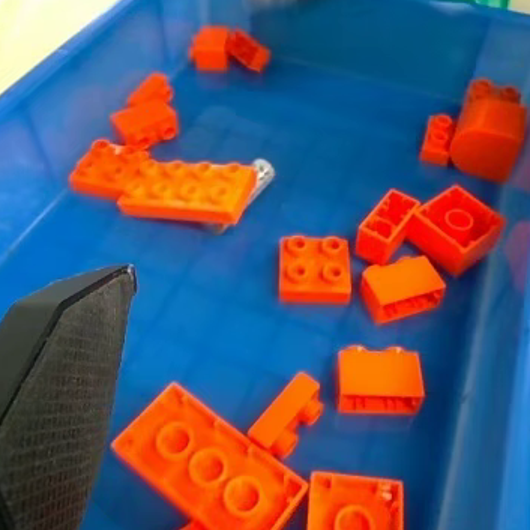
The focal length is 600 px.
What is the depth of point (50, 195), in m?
0.282
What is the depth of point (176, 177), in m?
0.279
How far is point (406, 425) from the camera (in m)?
0.215
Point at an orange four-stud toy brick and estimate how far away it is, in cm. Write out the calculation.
Pixel: (225, 482)
Edge pixels: (180, 508), (240, 435)
Apparent span = √((240 - 180)² + (508 - 435)²) = 94 px
Actual span ≈ 3.0 cm
Distance from the camera = focal length · actual span / apparent span = 600 · 3.0 / 94 = 19.1 cm
